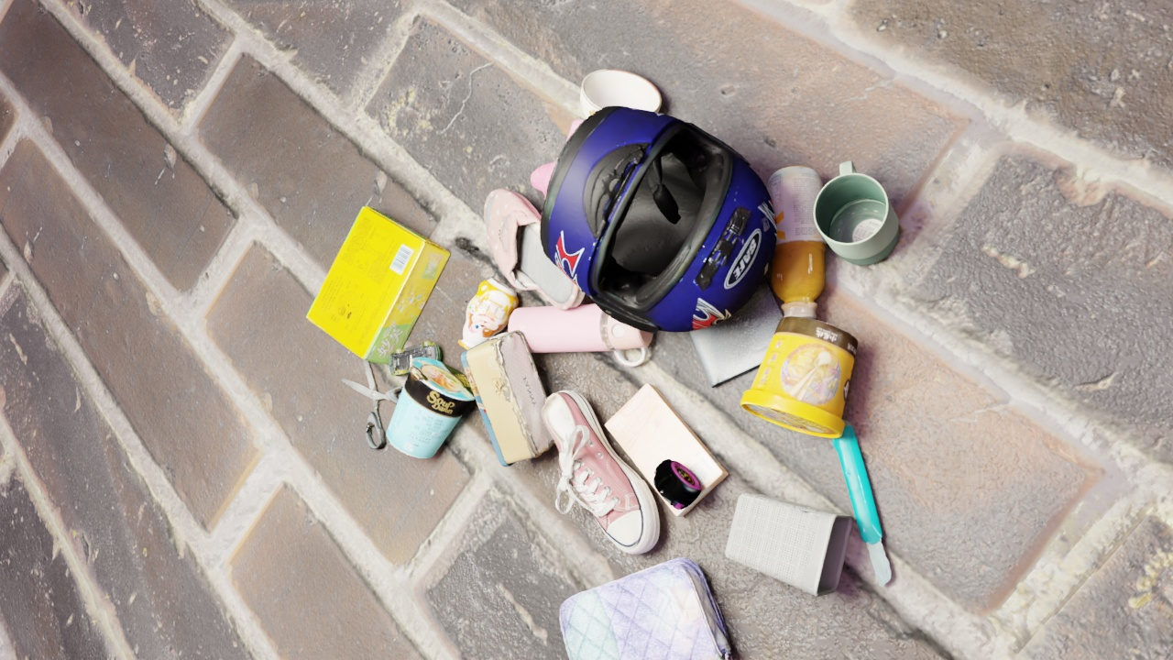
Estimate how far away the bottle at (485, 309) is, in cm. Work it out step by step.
Edge pixels: (504, 284), (465, 349)
Physical span across the line of sight ~ 11.1 cm
Span in pixels = sqrt((504 - 465)**2 + (349 - 284)**2) = 76 px
Focal length ~ 840 px
Distance = focal length * physical span / span in pixels = 840 * 11.1 / 76 = 122.7 cm
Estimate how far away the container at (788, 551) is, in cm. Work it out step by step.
Edge pixels: (730, 531), (844, 559)
Physical span across the line of sight ~ 13.5 cm
Span in pixels = sqrt((844 - 730)**2 + (559 - 531)**2) = 117 px
Distance = focal length * physical span / span in pixels = 840 * 13.5 / 117 = 96.9 cm
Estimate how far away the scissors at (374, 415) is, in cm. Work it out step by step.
Edge pixels: (364, 360), (379, 449)
Physical span across the line of sight ~ 14.5 cm
Span in pixels = sqrt((379 - 364)**2 + (449 - 360)**2) = 90 px
Distance = focal length * physical span / span in pixels = 840 * 14.5 / 90 = 135.3 cm
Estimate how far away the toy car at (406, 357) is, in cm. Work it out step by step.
Edge pixels: (389, 369), (441, 349)
Physical span across the line of sight ~ 8.6 cm
Span in pixels = sqrt((441 - 389)**2 + (369 - 349)**2) = 56 px
Distance = focal length * physical span / span in pixels = 840 * 8.6 / 56 = 129.0 cm
